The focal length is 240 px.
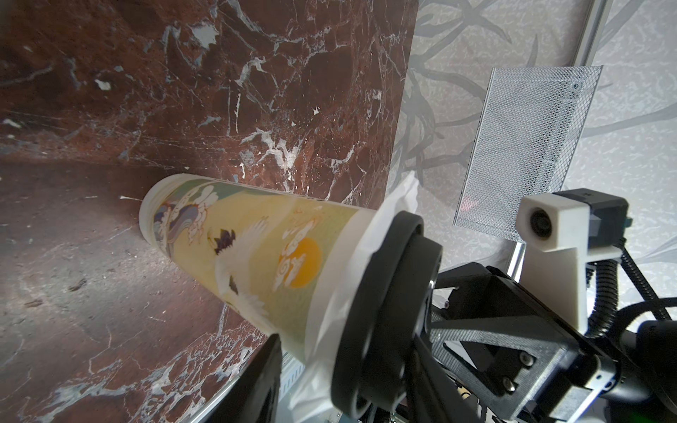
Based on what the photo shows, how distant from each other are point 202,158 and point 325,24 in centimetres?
22.6

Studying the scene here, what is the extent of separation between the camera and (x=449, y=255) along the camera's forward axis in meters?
0.733

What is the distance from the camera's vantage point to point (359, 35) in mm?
373

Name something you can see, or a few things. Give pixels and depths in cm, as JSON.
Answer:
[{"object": "black round lid", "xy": [388, 292], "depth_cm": 8.2}, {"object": "leak-proof paper", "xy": [399, 197], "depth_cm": 10.6}]

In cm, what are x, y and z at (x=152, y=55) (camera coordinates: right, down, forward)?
(-11.8, -9.3, 15.2)

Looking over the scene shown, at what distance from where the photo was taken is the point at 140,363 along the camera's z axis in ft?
0.617

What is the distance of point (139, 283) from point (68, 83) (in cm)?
12.4

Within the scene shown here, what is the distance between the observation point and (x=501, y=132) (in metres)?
0.547

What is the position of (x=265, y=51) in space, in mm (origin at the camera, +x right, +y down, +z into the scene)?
(-68, -143, 227)

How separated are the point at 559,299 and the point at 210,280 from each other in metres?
0.227

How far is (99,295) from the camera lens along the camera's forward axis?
0.511 ft

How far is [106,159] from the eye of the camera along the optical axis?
144 mm

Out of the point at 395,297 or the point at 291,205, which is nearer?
the point at 395,297

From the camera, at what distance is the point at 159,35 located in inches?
6.02

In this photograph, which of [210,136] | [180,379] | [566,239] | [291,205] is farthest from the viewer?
[180,379]

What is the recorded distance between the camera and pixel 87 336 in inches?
6.08

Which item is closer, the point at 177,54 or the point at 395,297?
the point at 395,297

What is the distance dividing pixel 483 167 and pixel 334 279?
2.010 feet
